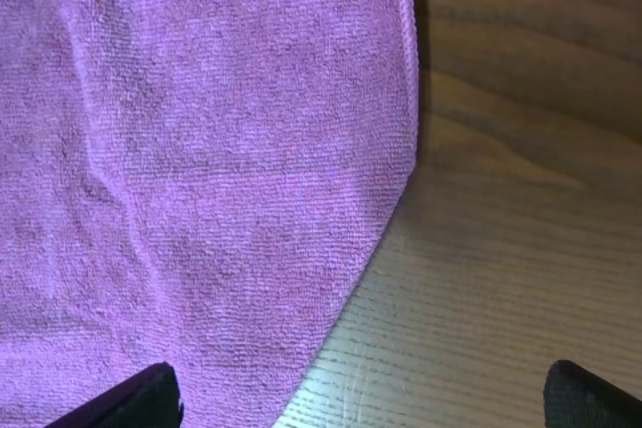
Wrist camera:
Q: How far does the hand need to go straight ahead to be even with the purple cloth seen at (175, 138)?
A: In the pointing direction, the distance still to close between the jaws and the purple cloth seen at (175, 138) is 10.8 cm.
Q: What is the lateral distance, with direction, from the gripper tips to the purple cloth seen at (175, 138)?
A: The left-right offset of the purple cloth seen at (175, 138) with respect to the end effector is 7.6 cm to the left.
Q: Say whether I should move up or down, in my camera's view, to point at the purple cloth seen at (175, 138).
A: Judging by the wrist camera, the tool tip reaches alignment with the purple cloth seen at (175, 138) by moving up.
